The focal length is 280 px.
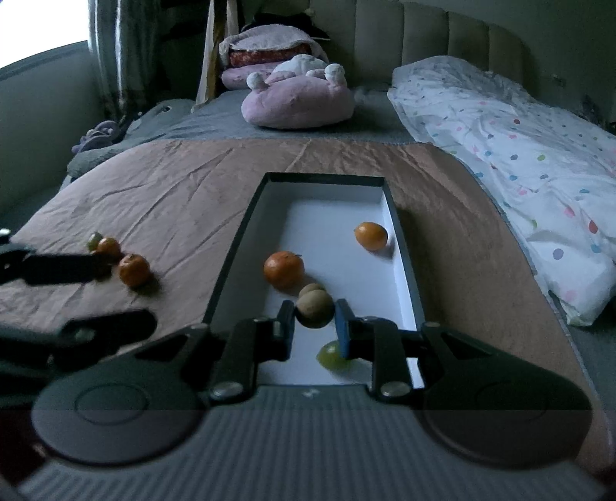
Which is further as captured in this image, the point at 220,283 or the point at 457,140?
the point at 457,140

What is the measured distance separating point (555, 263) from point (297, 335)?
0.340 metres

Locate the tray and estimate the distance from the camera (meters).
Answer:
(227, 266), 0.260 meters

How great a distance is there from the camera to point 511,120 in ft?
1.854

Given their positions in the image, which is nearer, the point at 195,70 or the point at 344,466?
the point at 344,466

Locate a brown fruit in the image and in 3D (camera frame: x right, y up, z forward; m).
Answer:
[315,311], at (0.001, -0.036, 0.134)

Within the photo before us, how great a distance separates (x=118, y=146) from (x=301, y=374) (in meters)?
1.129

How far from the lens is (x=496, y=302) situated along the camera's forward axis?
0.267 meters

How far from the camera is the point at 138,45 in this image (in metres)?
1.158

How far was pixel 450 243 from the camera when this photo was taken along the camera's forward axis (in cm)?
34.7

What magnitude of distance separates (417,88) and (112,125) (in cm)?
131.7

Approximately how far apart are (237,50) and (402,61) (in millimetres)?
1061

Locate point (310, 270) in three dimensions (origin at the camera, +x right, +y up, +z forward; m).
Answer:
(-0.002, -0.037, 0.307)

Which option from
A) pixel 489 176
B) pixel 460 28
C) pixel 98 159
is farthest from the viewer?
pixel 460 28

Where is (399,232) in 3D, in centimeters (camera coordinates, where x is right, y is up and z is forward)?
(9.7, 0.4, 30.6)

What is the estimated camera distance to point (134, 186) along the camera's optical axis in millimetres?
461

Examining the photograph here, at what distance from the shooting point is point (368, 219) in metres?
0.382

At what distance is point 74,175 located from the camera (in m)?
0.765

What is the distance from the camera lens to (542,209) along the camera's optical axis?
31.2 cm
